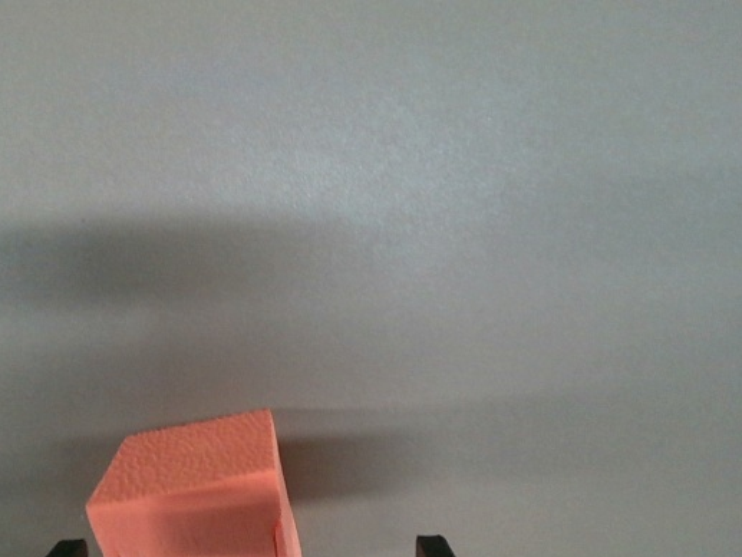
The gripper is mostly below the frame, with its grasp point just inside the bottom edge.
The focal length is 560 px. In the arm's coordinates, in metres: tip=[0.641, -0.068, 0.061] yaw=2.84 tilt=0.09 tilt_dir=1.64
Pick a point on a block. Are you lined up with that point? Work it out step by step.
Block: at (204, 539)
Spot straight below the gripper: (254, 536)
Gap right in the picture ≈ -0.016 m
Gap up in the picture ≈ -0.001 m
Picture right, in the arm's axes = (cos(yaw), sin(yaw)) = (cos(2.84), sin(2.84)) = (-0.955, 0.297)
Picture up, in the arm's axes = (-sin(yaw), cos(yaw)) = (-0.297, -0.955)
Move = gap right × picture right + gap up × picture up = -0.016 × (-0.955, 0.297) + (-0.001) × (-0.297, -0.955) = (0.016, -0.004) m
Goal = tip + move = (0.641, -0.068) + (0.016, -0.004) = (0.657, -0.072) m
Distance to move = √(0.016² + (-0.004)²) = 0.016 m
Lined up (within 0.02 m)? 0.016 < 0.02, so yes
